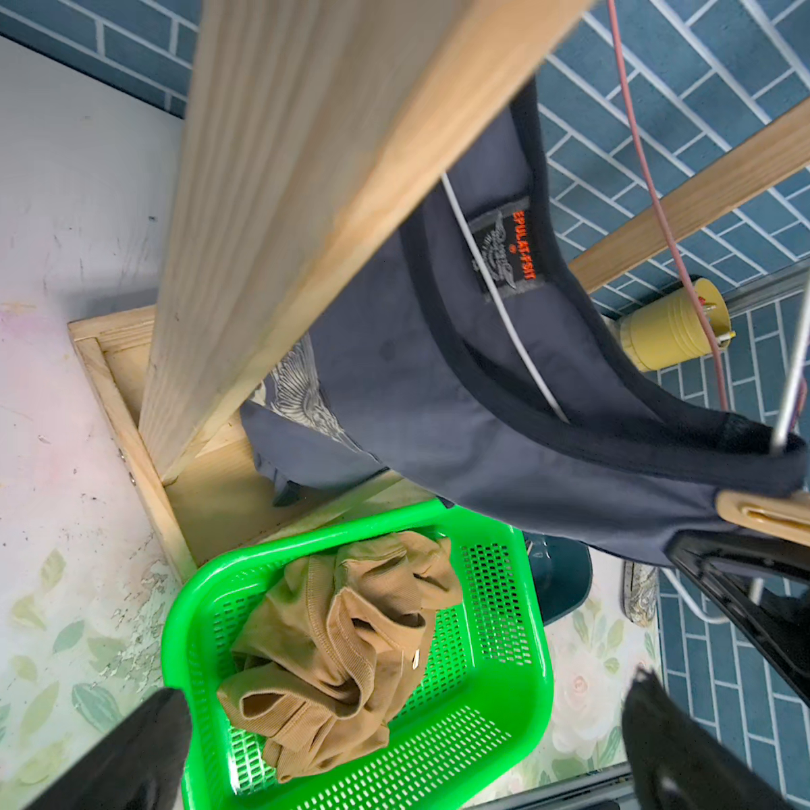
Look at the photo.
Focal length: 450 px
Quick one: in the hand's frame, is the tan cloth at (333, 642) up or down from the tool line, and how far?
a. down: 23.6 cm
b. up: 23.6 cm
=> a. down: 23.6 cm
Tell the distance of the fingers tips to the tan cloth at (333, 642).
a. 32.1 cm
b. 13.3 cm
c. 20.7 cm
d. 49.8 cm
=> a. 32.1 cm
